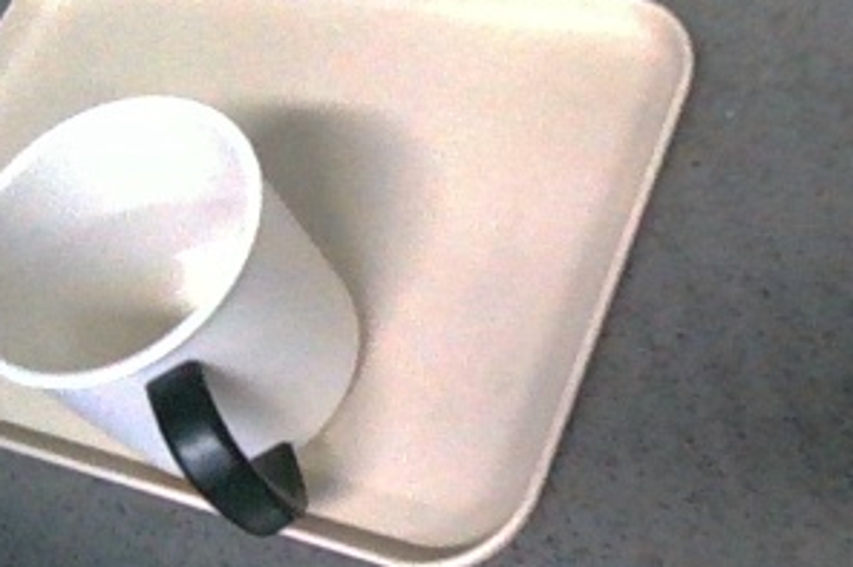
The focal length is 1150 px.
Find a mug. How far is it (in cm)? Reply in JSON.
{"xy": [139, 280], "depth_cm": 38.2}
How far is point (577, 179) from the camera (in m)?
0.401
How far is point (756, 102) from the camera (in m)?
0.401
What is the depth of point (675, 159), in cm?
39.7
